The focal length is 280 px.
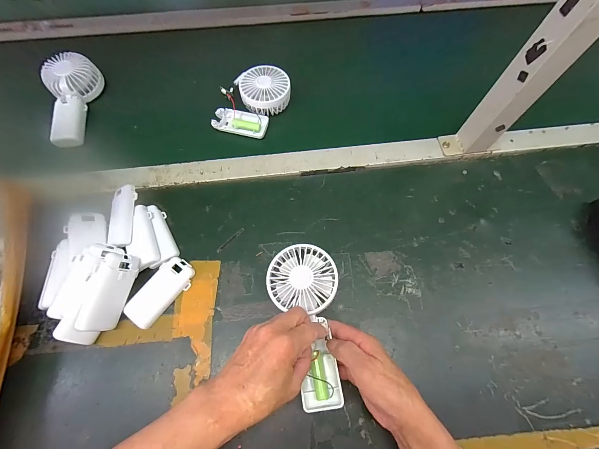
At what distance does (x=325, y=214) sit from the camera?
0.424m

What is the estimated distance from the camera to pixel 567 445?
1.005 ft

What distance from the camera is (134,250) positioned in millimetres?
378

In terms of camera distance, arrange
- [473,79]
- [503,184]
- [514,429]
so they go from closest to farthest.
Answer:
1. [514,429]
2. [503,184]
3. [473,79]

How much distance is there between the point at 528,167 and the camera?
0.456 metres

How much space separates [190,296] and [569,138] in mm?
665

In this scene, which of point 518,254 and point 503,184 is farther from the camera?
point 503,184

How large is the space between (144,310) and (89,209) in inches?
6.91

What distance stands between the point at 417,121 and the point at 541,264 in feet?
1.266

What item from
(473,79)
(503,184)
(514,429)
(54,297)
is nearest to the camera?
(514,429)

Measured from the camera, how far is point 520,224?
41.3 cm

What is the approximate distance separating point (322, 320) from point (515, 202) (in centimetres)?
35.3

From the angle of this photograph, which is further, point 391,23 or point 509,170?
point 391,23

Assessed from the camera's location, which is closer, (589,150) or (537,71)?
(537,71)

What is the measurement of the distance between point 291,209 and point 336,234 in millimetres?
79

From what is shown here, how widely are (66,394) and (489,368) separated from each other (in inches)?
20.09

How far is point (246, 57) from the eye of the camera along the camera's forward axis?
616 mm

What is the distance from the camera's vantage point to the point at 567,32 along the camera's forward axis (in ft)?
0.926

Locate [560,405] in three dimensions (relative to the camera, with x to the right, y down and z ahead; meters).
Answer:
(0.304, 0.210, 0.320)

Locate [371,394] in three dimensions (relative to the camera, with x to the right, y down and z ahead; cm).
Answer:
(6.9, 16.4, 26.4)

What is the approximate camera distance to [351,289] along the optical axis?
379mm

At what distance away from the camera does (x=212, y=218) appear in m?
0.421

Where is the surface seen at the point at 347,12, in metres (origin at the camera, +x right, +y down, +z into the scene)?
(0.104, -0.458, 0.595)
